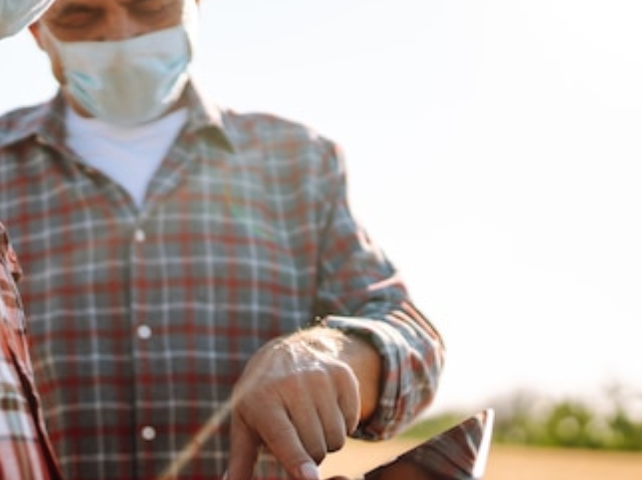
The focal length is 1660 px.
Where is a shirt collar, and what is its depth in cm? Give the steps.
Pixel: (56, 120)
Edge pixels: (10, 124), (224, 118)
Apparent size = √((224 − 10)² + (124 − 118)²) = 214 px
Actual size ≈ 23.1 cm
Depth = focal length × actual size / apparent size = 1660 × 23.1 / 214 = 179.2 cm
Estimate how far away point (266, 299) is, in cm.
169.0
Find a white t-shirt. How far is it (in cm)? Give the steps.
Pixel: (124, 146)
Edge pixels: (66, 142), (168, 150)
Apparent size = √((168 − 66)² + (150 − 142)²) = 102 px
Actual size ≈ 11.2 cm
Depth = focal length × actual size / apparent size = 1660 × 11.2 / 102 = 182.3 cm
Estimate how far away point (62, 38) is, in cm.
184.0
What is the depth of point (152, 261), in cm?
171.0
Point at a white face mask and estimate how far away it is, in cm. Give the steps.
Pixel: (126, 72)
Edge pixels: (62, 82), (190, 62)
Apparent size = √((190 − 62)² + (82 − 62)²) = 130 px
Actual size ≈ 14.2 cm
Depth = focal length × actual size / apparent size = 1660 × 14.2 / 130 = 181.3 cm
